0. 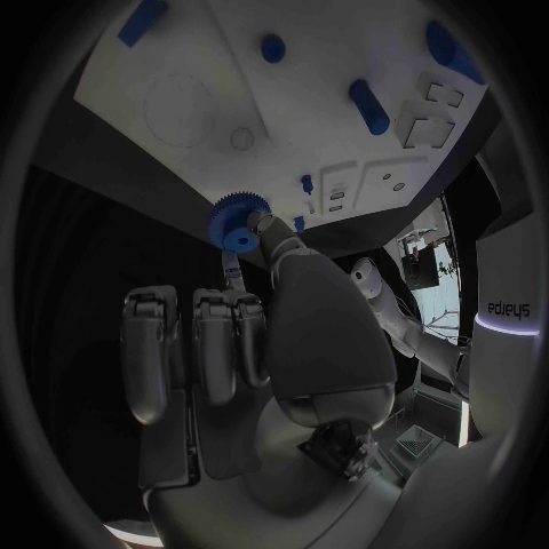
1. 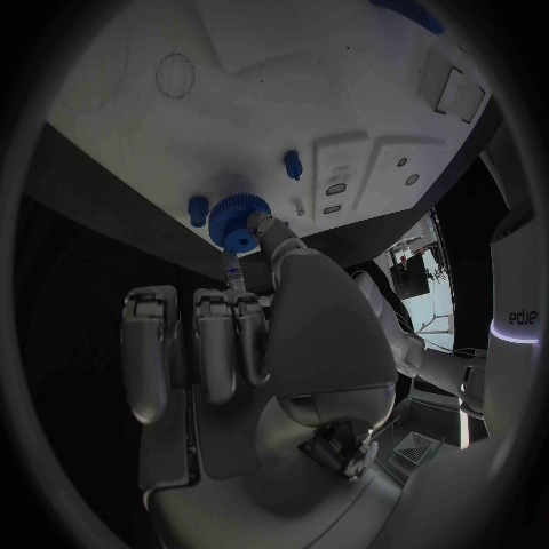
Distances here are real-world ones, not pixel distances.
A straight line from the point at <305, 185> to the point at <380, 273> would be 161.6 centimetres long.
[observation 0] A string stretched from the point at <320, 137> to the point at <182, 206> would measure 20.6 centimetres.
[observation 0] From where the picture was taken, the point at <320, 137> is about 13.7 centimetres away.
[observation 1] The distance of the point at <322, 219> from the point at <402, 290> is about 177.1 centimetres.
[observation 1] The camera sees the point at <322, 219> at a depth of 21.9 centimetres.
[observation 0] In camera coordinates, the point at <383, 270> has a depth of 126.0 centimetres.
